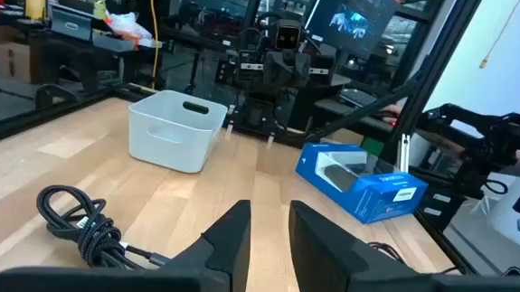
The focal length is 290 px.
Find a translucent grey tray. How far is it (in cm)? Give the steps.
Position in the image: (177, 131)
Edge pixels: (129, 117), (214, 141)
Size in the image = sqrt((214 - 129)^2 + (141 - 117)^2) = 88 px
True size ≈ 13.6 cm
Depth = focal length * true size / size in the image = 290 * 13.6 / 88 = 44.8 cm
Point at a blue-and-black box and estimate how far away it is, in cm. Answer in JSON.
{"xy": [363, 183], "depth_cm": 49.0}
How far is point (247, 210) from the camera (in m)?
0.096
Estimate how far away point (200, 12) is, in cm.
295.0
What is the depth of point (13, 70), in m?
2.763
